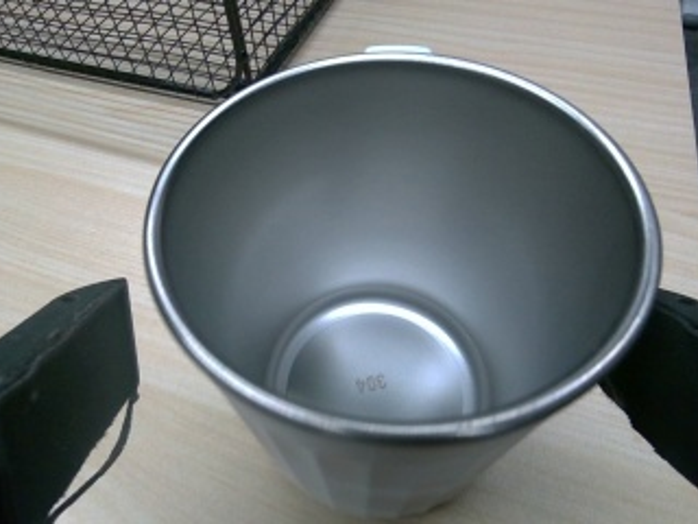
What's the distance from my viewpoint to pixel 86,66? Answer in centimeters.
27.9 centimeters.
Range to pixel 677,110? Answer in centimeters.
25.0 centimeters.
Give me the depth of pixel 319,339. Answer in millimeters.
140 millimeters.
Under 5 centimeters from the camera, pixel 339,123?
No.
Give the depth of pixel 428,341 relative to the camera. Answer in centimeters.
13.9 centimeters.
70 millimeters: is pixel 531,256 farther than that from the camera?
Yes.
